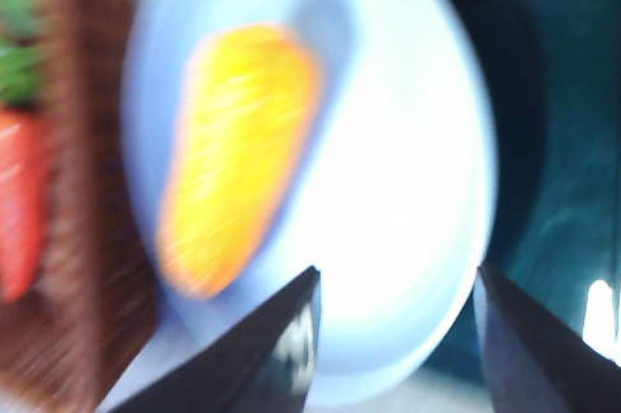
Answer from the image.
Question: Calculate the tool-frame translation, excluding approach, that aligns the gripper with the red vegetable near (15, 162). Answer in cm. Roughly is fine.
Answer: left by 23cm, down by 6cm

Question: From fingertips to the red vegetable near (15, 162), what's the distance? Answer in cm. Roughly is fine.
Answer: 32cm

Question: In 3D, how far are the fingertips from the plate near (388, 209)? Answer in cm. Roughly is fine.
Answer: 11cm

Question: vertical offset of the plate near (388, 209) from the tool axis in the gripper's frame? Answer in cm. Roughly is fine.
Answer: down by 4cm

